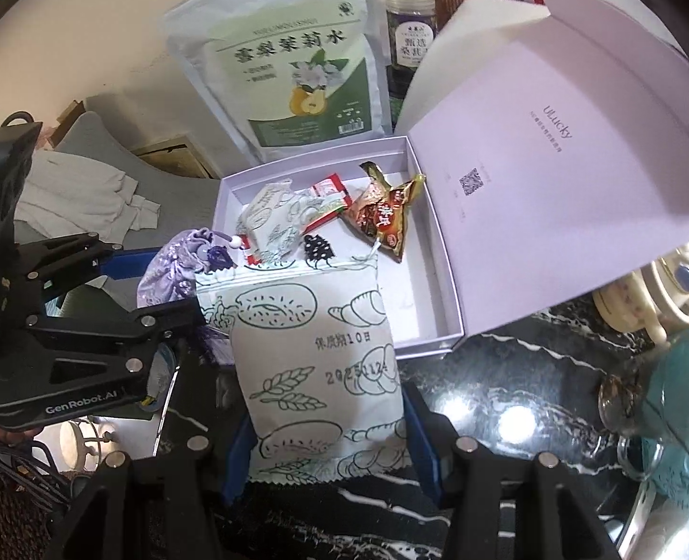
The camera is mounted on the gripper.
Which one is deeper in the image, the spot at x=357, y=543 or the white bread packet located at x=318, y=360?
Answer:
The spot at x=357, y=543
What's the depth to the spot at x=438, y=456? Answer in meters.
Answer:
0.069 m
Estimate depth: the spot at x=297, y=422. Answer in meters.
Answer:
0.092 m
